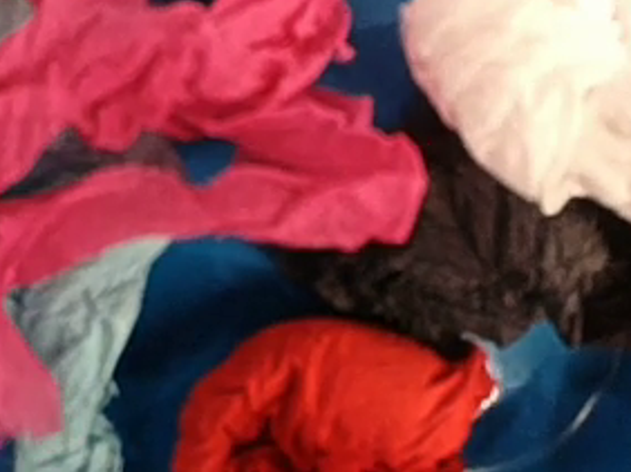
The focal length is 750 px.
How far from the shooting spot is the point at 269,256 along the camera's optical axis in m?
0.09

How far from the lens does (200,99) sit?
0.07 meters

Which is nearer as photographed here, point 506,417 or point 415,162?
point 415,162

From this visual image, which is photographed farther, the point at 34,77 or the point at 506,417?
the point at 506,417

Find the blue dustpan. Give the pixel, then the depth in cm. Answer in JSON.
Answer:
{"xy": [618, 437], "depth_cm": 9.0}

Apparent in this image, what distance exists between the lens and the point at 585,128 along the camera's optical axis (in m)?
0.07

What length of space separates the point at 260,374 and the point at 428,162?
29mm

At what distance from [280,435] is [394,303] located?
0.062 feet

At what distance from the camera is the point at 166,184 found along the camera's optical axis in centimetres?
7.4

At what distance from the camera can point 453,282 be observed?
7.8 cm

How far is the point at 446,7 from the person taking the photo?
7.7 centimetres

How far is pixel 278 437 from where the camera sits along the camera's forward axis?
0.261 ft

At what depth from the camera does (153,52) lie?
72mm

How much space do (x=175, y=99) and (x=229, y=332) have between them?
0.03 m

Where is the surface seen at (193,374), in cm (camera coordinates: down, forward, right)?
(1.6, 8.7, -1.4)

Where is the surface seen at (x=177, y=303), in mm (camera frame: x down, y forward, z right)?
(8, 87, -16)

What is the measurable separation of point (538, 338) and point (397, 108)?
0.04m
